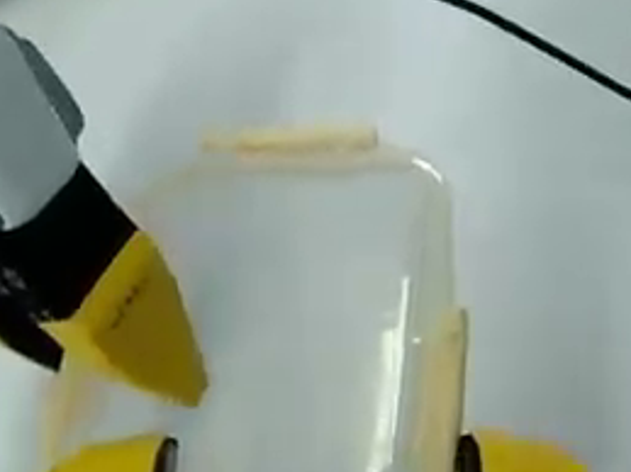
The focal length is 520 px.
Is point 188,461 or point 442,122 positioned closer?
point 188,461

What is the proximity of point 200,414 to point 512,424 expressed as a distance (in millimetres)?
126

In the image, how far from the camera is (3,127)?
7.0 centimetres

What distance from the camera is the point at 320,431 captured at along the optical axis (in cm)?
19.3

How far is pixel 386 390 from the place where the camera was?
0.196m

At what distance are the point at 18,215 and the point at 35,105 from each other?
0.060ft

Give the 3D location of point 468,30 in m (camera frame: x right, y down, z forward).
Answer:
(0.091, -0.122, 0.281)

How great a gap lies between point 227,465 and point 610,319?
16.7cm

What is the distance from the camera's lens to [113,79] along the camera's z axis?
32.8cm

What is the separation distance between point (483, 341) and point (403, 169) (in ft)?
0.301

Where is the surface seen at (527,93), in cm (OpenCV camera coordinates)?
(11.2, -7.5, 25.1)

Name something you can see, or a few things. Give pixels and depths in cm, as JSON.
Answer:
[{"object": "white table", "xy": [378, 71], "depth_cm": 27.8}]

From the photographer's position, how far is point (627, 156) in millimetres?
221

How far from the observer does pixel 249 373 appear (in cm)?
21.1

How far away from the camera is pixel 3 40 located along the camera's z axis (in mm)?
68

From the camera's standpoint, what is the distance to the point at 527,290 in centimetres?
20.2

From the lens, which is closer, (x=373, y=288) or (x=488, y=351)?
(x=488, y=351)

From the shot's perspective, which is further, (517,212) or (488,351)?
(517,212)
